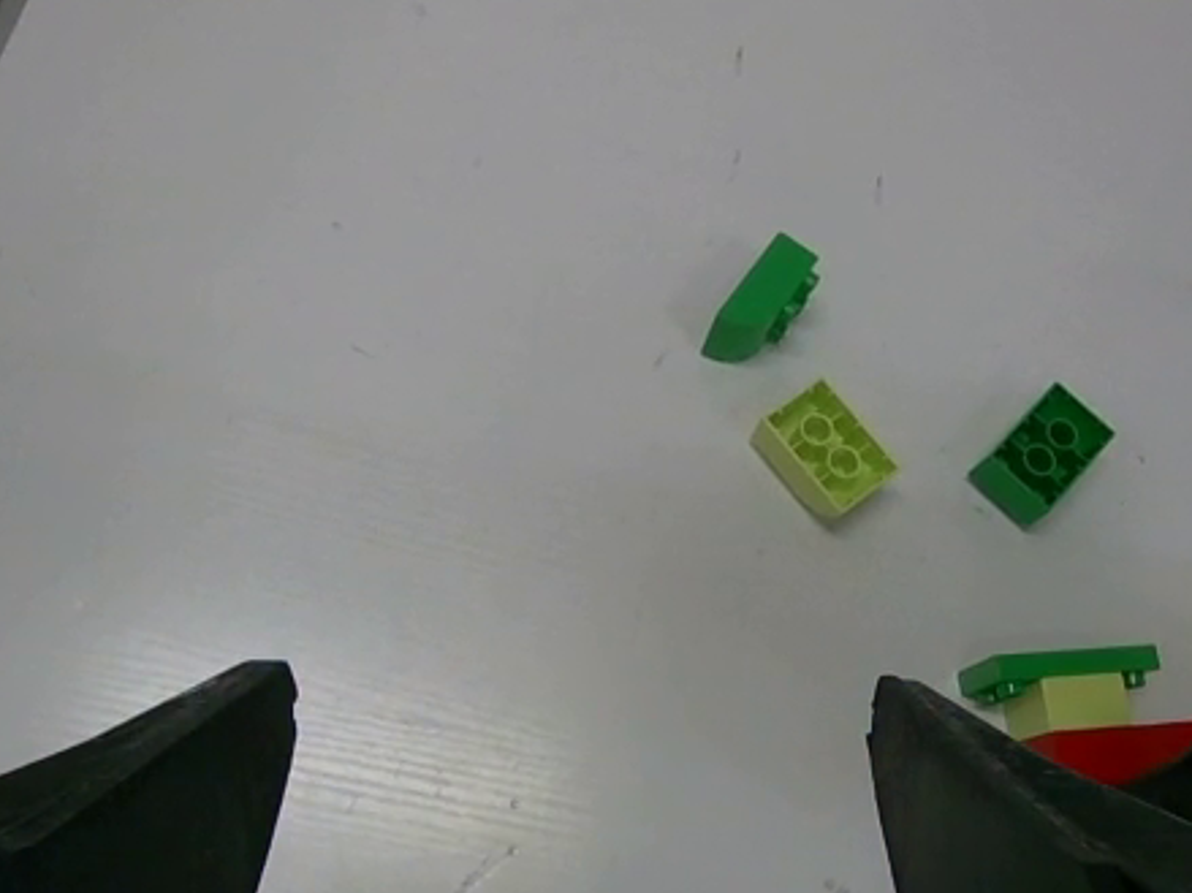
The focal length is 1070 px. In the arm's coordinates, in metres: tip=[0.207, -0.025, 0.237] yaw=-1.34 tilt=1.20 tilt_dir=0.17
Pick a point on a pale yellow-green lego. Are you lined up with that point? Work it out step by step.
Pale yellow-green lego: at (815, 443)
Spot straight below the gripper: (507, 831)
Offset right in the image ≈ 0.109 m
Offset up in the image ≈ 0.142 m
Image right, in the arm's axes = (cos(yaw), sin(yaw)) = (cos(-1.34), sin(-1.34)) = (0.229, -0.973)
Image up, in the arm's axes = (-sin(yaw), cos(yaw)) = (0.973, 0.229)
Move = offset right · image right + offset up · image up = 0.109 · (0.229, -0.973) + 0.142 · (0.973, 0.229) = (0.163, -0.074) m
Target = tip + move = (0.207, -0.025) + (0.163, -0.074) = (0.370, -0.099) m
Distance to move = √(0.163² + (-0.074)²) = 0.179 m
Lined up (within 0.02 m)? 0.179 ≥ 0.02, so no
